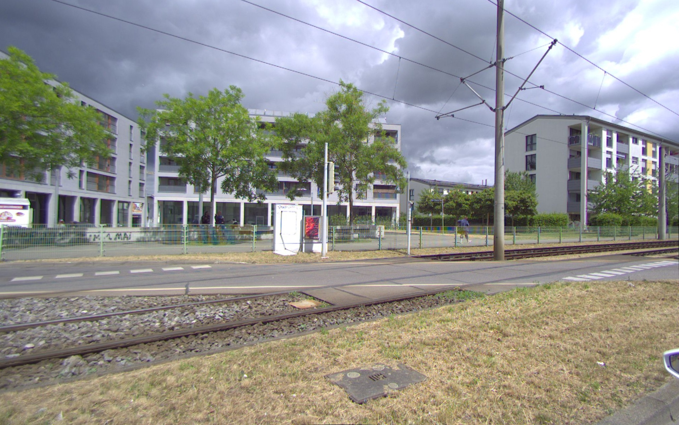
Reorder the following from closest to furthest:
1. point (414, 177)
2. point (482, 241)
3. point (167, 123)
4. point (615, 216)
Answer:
point (167, 123)
point (482, 241)
point (615, 216)
point (414, 177)

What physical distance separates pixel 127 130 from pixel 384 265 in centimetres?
5805

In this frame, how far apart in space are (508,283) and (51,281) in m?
9.34

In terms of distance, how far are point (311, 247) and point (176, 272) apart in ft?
22.4

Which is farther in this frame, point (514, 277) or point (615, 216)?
point (615, 216)

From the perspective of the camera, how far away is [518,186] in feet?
126

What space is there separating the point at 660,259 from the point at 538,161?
1601 inches

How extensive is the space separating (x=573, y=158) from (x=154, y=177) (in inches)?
2220

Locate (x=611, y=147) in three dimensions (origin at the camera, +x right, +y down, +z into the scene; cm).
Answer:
(3668, -879, 4740)

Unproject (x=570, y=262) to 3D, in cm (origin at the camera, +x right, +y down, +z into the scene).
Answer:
(727, 145, 1110)

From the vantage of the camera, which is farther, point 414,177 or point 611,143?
point 414,177

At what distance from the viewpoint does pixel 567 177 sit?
4533 centimetres

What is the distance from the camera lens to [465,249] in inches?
680

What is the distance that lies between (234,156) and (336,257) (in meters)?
7.68

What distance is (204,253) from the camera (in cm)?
1146

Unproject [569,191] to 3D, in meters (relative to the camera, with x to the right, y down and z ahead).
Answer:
(30.50, -3.00, 46.68)

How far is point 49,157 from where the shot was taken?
15697 millimetres

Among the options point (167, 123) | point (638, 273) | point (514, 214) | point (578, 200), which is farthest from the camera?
point (578, 200)

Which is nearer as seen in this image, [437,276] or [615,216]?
[437,276]

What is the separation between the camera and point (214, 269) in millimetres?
8938

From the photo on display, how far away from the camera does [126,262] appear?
9.65 meters

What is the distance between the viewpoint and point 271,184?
60.9 feet

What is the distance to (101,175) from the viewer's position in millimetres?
58240
